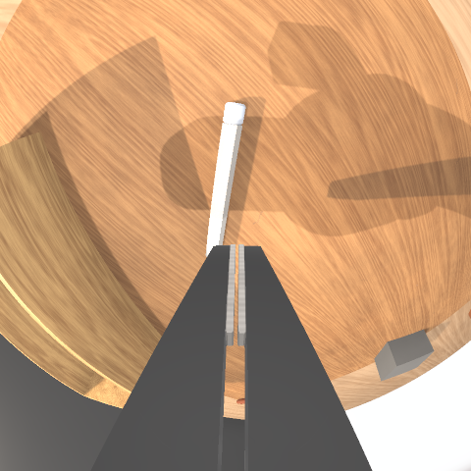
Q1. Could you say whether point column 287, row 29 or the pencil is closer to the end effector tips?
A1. It's the pencil.

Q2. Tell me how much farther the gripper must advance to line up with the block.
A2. I'd say 7 millimetres.

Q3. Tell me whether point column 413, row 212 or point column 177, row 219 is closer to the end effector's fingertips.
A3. Go with point column 177, row 219.

